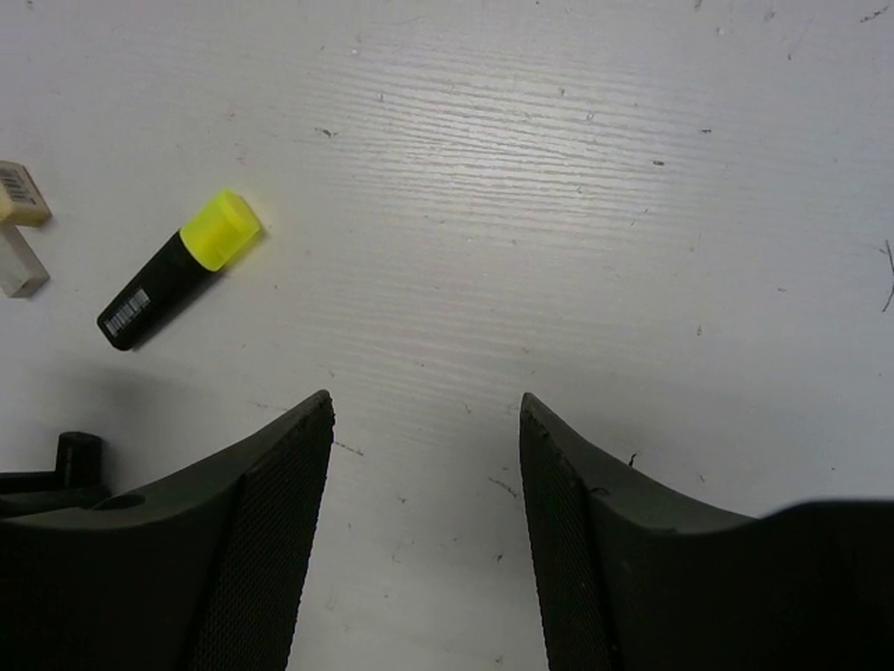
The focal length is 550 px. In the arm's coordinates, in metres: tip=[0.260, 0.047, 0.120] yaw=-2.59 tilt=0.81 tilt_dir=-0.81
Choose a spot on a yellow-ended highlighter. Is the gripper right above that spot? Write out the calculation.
Yellow-ended highlighter: pixel (225, 227)
Spot straight below the gripper: (483, 356)
Error right in the picture ~ -0.121 m
Error up in the picture ~ 0.058 m
Picture right, in the arm's axes = (cos(yaw), sin(yaw)) = (cos(-2.59), sin(-2.59)) = (-0.852, -0.524)
Picture up, in the arm's axes = (-sin(yaw), cos(yaw)) = (0.524, -0.852)
Move = error right * picture right + error up * picture up = -0.121 * (-0.852, -0.524) + 0.058 * (0.524, -0.852) = (0.133, 0.014) m
New position = tip + move = (0.260, 0.047) + (0.133, 0.014) = (0.393, 0.061) m
Distance to move = sqrt(0.133**2 + 0.014**2) = 0.134 m
Lined up (within 0.02 m)? 0.134 >= 0.02, so no
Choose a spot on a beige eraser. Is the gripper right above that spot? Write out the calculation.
Beige eraser: pixel (23, 206)
Spot straight below the gripper: (483, 356)
Error right in the picture ~ -0.240 m
Error up in the picture ~ 0.071 m
Picture right, in the arm's axes = (cos(yaw), sin(yaw)) = (cos(-2.59), sin(-2.59)) = (-0.852, -0.524)
Picture up, in the arm's axes = (-sin(yaw), cos(yaw)) = (0.524, -0.852)
Move = error right * picture right + error up * picture up = -0.240 * (-0.852, -0.524) + 0.071 * (0.524, -0.852) = (0.242, 0.065) m
New position = tip + move = (0.260, 0.047) + (0.242, 0.065) = (0.502, 0.112) m
Distance to move = sqrt(0.242**2 + 0.065**2) = 0.251 m
Lined up (within 0.02 m)? 0.251 >= 0.02, so no
